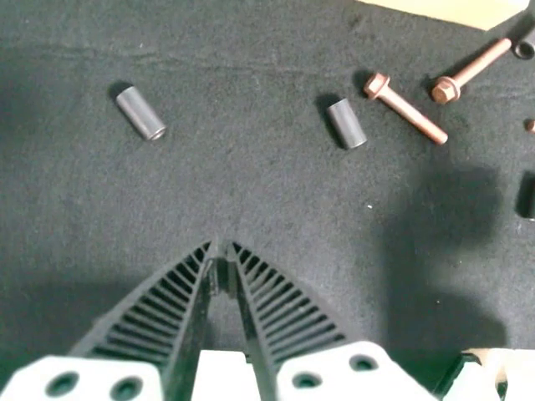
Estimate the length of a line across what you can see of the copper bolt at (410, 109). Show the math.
Real size ~ 7.1 cm
Edges: (368, 80), (445, 132)
Size in the image = sqrt((445 - 368)**2 + (132 - 80)**2) = 93 px
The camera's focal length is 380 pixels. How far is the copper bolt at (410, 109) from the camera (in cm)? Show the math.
Distance = focal length * real size / size in the image = 380 * 7.1 / 93 = 29.0 cm
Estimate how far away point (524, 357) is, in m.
0.289
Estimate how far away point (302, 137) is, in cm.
26.9
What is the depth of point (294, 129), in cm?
26.9
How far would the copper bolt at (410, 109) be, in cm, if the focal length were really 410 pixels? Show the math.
Distance = focal length * real size / size in the image = 410 * 7.1 / 93 = 31.3 cm
